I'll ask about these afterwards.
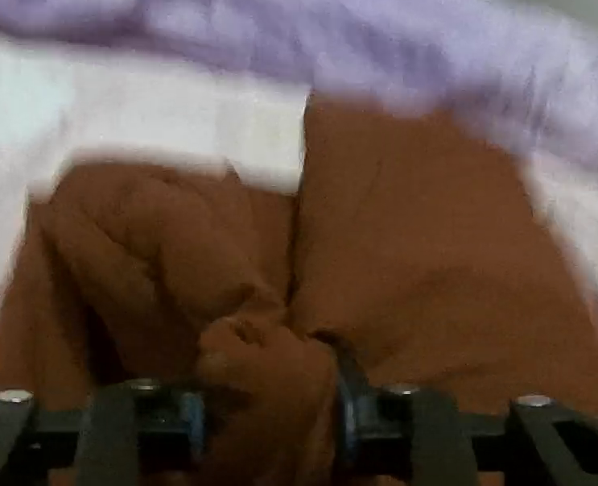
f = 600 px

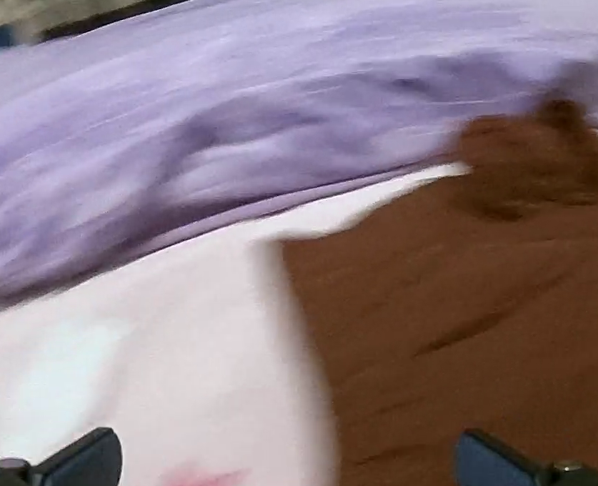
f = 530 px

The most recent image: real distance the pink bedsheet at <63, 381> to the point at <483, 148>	0.346 meters
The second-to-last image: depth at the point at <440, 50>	0.669 meters
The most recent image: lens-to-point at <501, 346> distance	0.265 meters
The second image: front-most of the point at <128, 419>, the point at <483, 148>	The point at <128, 419>
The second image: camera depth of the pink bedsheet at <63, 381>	0.334 meters
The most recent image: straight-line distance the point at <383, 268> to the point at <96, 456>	0.237 meters
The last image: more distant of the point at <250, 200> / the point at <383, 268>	The point at <250, 200>
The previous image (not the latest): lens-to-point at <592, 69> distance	0.927 meters
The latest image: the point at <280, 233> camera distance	0.427 meters
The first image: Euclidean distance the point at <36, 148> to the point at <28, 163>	0.019 meters
